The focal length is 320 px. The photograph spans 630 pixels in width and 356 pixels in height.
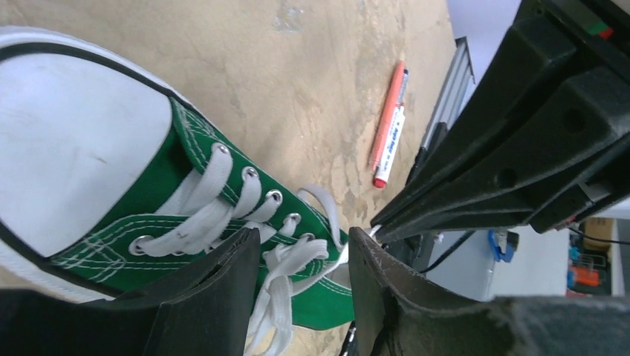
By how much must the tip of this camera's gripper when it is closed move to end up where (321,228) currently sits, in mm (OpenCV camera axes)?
(8, 1, 27)

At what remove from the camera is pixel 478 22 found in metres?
0.532

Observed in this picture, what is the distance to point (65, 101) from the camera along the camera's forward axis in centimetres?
9.9

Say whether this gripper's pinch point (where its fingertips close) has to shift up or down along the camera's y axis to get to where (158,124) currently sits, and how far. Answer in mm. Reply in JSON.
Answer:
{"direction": "up", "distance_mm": 46}

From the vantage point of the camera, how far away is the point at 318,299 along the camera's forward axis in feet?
0.683

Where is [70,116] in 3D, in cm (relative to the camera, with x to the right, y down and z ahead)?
(-7.9, -2.0, 10.0)

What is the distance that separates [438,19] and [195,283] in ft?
1.716

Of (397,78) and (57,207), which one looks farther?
(397,78)

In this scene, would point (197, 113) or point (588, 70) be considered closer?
point (588, 70)

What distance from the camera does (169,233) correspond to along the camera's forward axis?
0.406 ft

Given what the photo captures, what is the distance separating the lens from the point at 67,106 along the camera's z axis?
10.0cm

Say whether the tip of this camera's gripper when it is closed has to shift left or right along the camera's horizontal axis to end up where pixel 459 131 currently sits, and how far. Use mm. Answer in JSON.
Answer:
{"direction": "right", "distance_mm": 69}

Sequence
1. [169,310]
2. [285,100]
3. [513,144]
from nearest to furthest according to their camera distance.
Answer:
1. [169,310]
2. [513,144]
3. [285,100]

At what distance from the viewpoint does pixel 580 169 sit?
114 millimetres

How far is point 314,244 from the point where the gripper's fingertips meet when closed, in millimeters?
15

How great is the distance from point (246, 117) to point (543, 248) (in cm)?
298.6

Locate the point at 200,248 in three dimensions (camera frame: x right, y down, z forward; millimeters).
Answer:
(-52, 29, 138)

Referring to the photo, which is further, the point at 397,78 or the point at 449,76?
the point at 449,76

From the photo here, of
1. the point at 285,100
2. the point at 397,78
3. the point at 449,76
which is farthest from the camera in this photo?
the point at 449,76

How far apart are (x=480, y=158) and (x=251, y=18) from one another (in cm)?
16.3

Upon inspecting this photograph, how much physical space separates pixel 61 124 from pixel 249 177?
0.069 metres

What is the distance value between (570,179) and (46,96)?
0.599ft

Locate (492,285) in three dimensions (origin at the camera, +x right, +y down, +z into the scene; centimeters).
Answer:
(45.2, 27.5, 83.1)

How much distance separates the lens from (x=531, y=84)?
0.108 metres

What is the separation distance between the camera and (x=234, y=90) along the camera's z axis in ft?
0.648

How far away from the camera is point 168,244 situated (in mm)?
124

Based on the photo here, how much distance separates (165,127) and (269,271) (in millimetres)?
83
